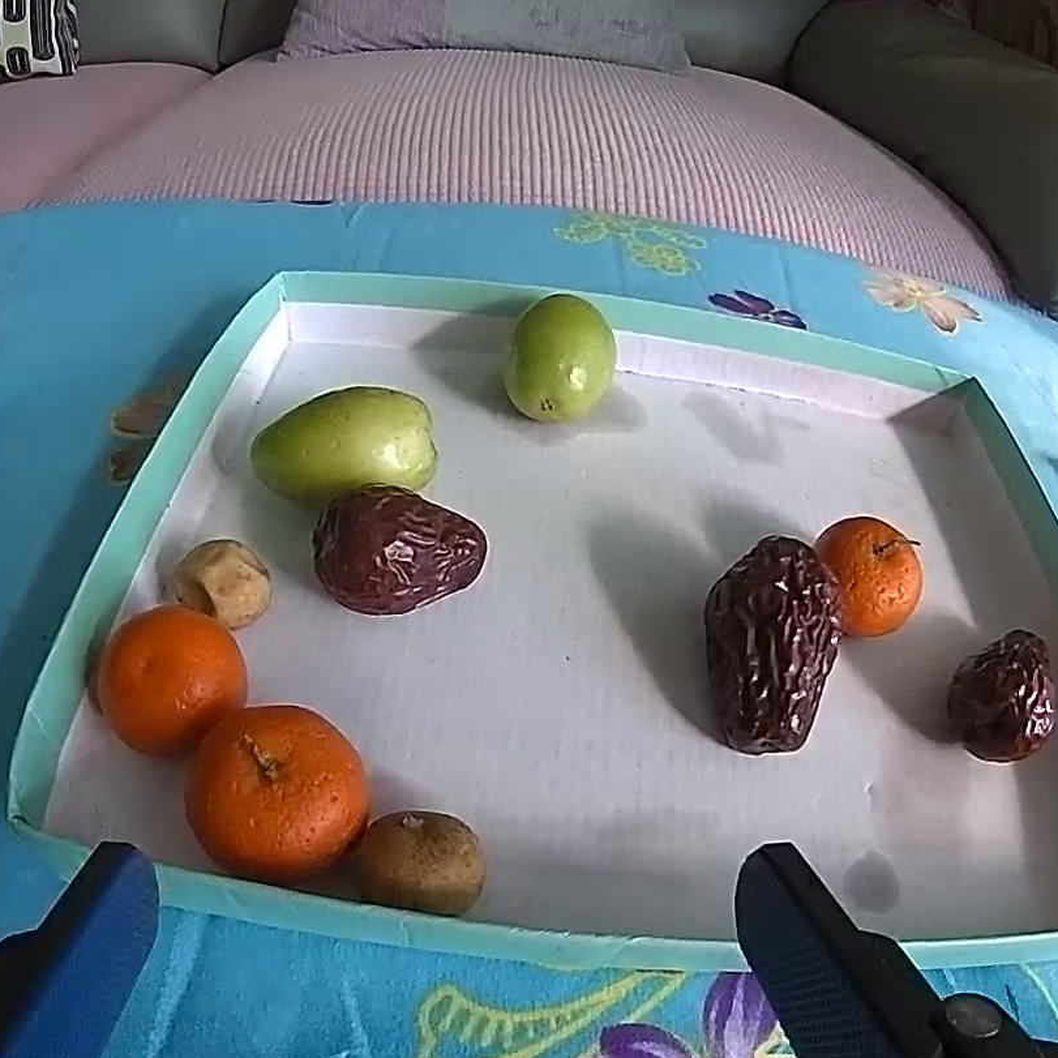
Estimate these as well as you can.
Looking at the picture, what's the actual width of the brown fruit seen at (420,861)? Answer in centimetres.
2.8

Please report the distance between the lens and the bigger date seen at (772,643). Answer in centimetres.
18.6

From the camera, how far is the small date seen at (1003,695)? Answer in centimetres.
17.5

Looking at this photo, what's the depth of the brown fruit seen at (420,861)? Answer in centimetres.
15.5

